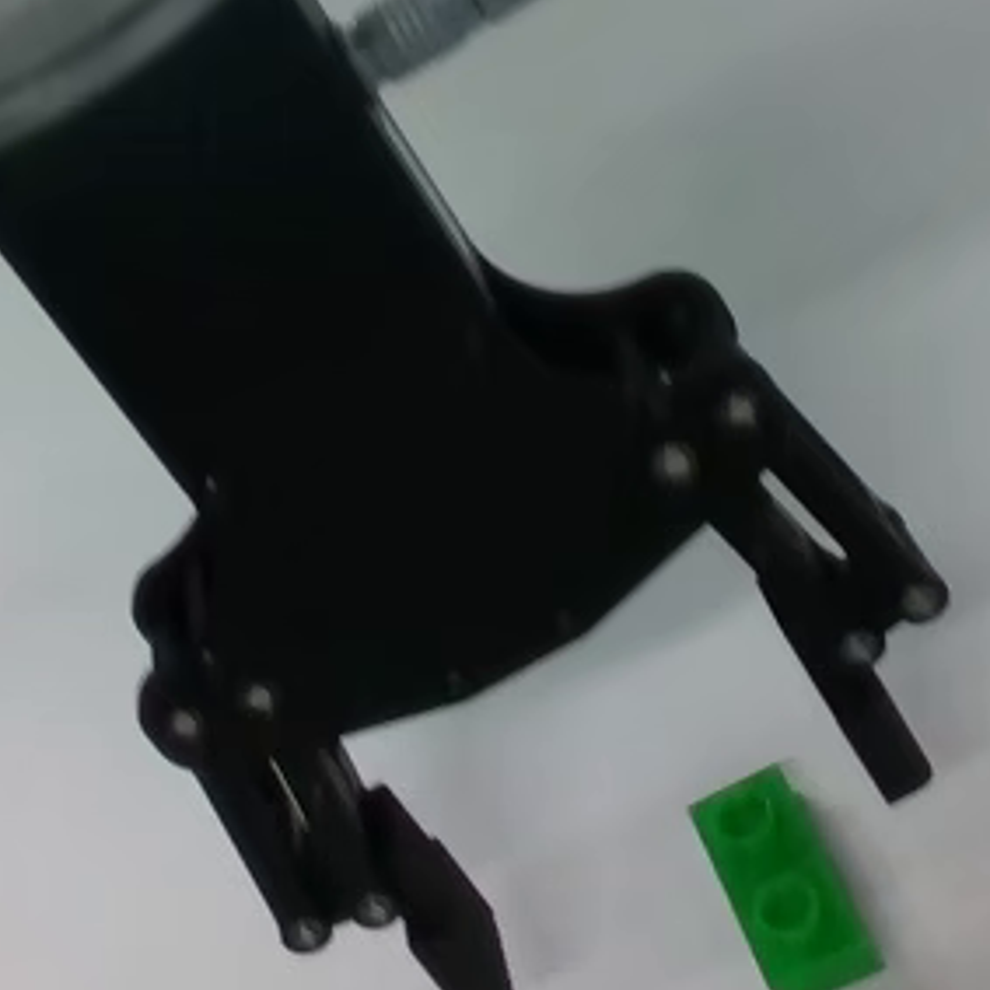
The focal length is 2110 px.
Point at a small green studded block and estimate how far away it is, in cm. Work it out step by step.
Position in the image: (788, 890)
Edges: (735, 912), (837, 865)
Size in the image = sqrt((837 - 735)**2 + (912 - 865)**2) = 112 px
Real size ~ 1.6 cm
Depth = focal length * real size / size in the image = 2110 * 1.6 / 112 = 30.1 cm
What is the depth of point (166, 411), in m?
0.218
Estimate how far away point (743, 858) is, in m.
0.312
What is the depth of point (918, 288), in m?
0.371
